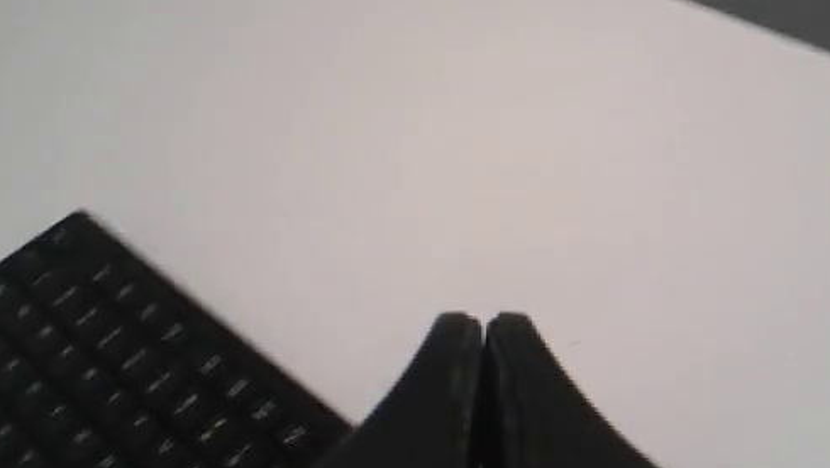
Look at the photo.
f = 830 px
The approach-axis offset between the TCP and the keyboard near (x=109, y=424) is 210 mm.
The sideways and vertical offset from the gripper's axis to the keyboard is 158 mm left and 154 mm down.
